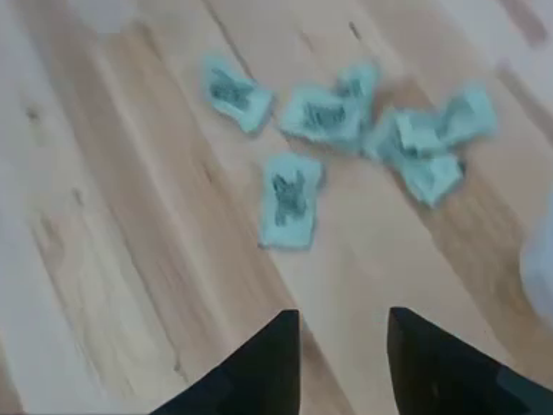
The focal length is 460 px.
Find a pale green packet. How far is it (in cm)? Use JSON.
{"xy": [237, 96], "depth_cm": 30.8}
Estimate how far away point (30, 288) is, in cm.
29.6
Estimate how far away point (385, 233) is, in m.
0.28
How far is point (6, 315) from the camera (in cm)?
29.4
